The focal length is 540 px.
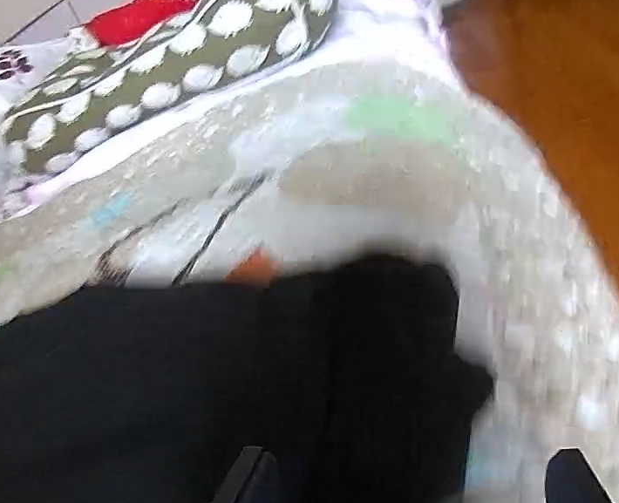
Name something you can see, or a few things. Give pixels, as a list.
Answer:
- pants (132, 414)

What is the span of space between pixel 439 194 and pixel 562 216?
97 millimetres

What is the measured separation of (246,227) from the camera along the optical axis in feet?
0.948

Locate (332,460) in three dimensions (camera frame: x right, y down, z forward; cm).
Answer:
(0.6, 6.6, 16.1)

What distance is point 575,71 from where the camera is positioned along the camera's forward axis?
133.4cm

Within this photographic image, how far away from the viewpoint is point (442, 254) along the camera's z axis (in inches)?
9.49

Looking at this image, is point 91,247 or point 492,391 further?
point 91,247

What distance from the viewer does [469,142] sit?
0.353 meters

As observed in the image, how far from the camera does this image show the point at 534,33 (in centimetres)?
161.9

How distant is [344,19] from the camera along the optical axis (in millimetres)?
613

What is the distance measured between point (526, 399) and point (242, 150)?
0.889 feet

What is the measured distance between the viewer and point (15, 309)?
380mm

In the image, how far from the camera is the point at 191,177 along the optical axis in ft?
1.277

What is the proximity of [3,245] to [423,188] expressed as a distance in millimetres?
458

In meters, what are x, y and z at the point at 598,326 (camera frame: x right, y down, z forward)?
(0.140, 0.035, 0.234)

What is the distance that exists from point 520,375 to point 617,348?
76 mm

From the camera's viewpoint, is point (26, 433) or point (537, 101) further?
point (537, 101)

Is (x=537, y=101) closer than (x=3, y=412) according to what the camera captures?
No
